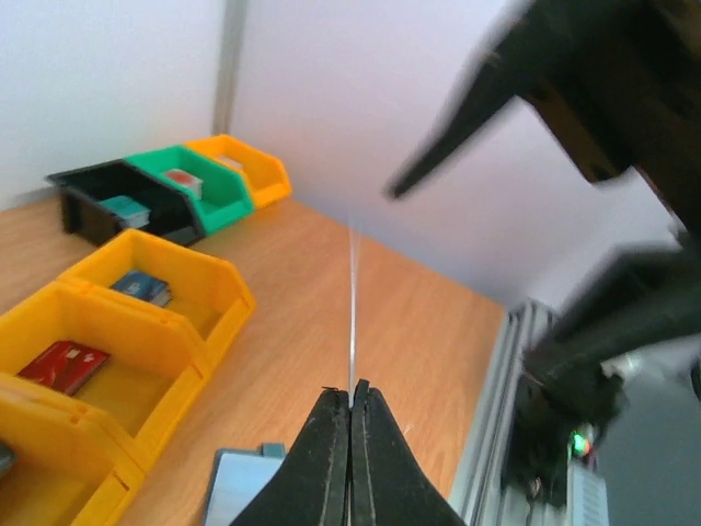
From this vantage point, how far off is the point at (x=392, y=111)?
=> 30.0 in
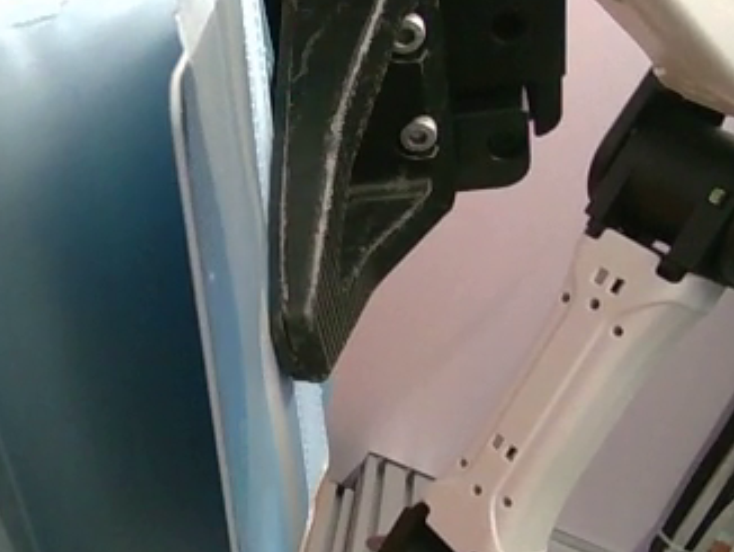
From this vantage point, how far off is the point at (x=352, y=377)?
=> 33.2 in
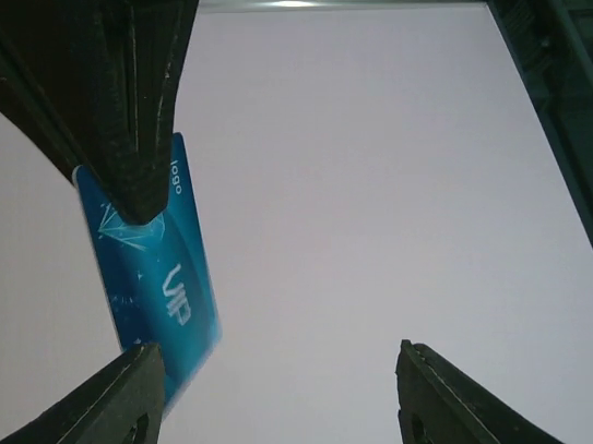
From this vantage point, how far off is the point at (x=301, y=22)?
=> 26.6 in
